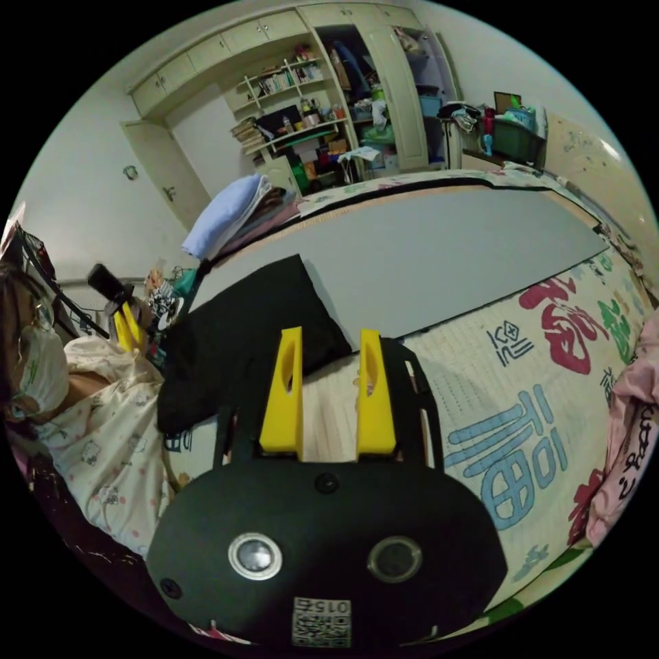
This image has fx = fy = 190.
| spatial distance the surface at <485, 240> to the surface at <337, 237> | 45.3 centimetres |
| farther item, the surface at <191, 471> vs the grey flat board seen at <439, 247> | the grey flat board seen at <439, 247> |
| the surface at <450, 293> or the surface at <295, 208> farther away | the surface at <295, 208> |
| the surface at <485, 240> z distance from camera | 40.2 centimetres |
